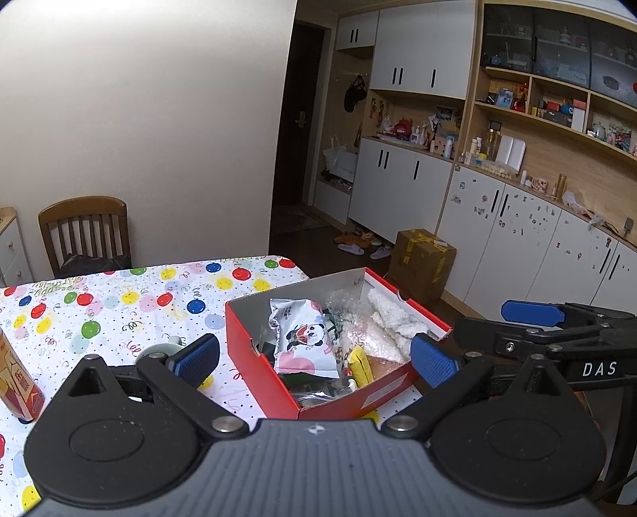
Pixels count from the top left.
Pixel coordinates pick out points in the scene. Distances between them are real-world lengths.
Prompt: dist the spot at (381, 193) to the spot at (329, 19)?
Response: 7 ft

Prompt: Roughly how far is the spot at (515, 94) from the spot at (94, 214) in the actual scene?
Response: 8 ft

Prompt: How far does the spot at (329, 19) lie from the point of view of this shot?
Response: 8 ft

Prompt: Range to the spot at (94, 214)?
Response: 3 ft

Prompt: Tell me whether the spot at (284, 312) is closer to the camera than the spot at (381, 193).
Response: Yes

